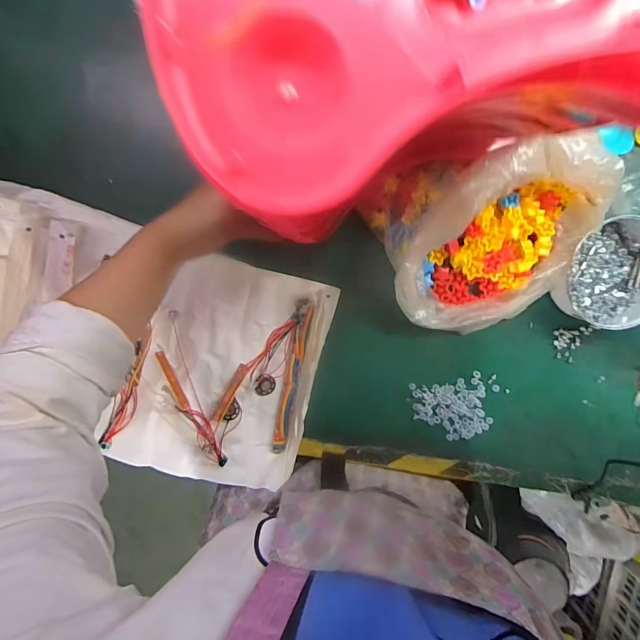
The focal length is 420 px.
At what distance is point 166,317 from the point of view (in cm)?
52.2

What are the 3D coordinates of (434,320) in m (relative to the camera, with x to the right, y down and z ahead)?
(0.149, 0.000, 0.541)

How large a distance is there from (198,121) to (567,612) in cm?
140.9

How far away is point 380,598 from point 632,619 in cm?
107.4

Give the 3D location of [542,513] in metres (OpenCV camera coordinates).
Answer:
(0.478, 0.416, 0.894)

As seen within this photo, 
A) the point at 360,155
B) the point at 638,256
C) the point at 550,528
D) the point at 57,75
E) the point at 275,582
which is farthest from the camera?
the point at 550,528

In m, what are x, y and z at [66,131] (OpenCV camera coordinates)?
(-0.303, -0.226, 0.498)

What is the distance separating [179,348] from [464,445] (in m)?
0.421

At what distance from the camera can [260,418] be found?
0.559m

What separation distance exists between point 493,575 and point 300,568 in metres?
0.124

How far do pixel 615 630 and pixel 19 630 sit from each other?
1.257 metres

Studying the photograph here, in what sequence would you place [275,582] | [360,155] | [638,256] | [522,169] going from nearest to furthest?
[360,155] → [275,582] → [522,169] → [638,256]

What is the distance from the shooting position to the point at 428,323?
0.539m

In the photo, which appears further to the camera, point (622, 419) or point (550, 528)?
point (550, 528)

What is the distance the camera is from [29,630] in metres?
0.187

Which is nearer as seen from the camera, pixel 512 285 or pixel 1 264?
pixel 1 264

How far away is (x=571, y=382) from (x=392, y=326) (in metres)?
0.286

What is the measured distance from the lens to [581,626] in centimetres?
103.4

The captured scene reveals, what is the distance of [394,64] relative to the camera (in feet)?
0.633

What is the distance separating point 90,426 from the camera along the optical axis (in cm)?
33.2

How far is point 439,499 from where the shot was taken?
0.575 metres

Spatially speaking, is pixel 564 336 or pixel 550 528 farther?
pixel 550 528

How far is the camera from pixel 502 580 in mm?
262
